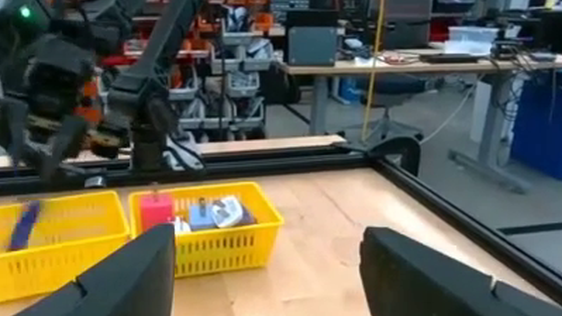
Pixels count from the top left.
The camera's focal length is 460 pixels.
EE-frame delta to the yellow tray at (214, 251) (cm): left 1.9, down 18.6 and forward 29.9
